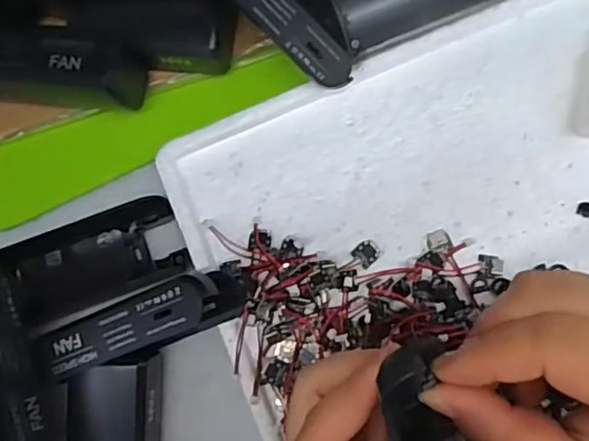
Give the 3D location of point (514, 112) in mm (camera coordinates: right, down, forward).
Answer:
(122, -59, 334)

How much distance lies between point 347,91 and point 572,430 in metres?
0.22

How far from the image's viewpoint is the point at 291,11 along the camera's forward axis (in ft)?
1.02

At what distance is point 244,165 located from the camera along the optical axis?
0.35 metres

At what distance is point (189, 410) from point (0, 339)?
0.11m

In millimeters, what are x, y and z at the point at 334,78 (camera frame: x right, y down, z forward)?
(22, -74, 327)

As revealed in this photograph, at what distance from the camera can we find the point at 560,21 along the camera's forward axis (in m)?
0.33

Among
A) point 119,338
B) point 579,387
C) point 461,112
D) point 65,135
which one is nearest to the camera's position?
point 579,387

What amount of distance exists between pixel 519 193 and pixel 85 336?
23.9 cm

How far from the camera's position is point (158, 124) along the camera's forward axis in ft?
1.38

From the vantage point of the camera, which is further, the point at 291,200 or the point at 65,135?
the point at 65,135

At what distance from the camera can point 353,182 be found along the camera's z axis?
343mm

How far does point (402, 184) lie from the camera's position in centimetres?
33.8

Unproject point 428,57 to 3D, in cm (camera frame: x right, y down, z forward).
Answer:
(7.5, -9.0, 34.2)

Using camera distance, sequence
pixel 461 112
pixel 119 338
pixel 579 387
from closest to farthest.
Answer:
pixel 579 387 → pixel 119 338 → pixel 461 112

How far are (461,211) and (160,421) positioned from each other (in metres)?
0.21

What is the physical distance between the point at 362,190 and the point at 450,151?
0.05 meters

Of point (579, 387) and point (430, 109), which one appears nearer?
point (579, 387)

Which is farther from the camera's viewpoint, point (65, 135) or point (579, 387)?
point (65, 135)

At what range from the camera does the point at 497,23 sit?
1.109 feet

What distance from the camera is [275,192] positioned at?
1.146 ft

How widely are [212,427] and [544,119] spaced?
25.6 centimetres

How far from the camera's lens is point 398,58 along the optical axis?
34.4cm
